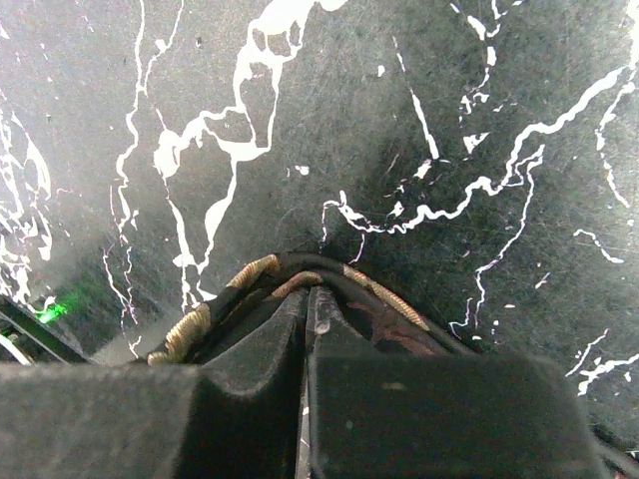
the point at 430,246 range from camera:
13 centimeters.
the point at 585,101 depth (from camera):
9 centimeters.
the point at 378,239 camera range:
13 centimeters.
dist the point at 126,248 to the point at 271,356:
15 centimeters.
further back: the point at 271,356 or the point at 275,114:
The point at 275,114.
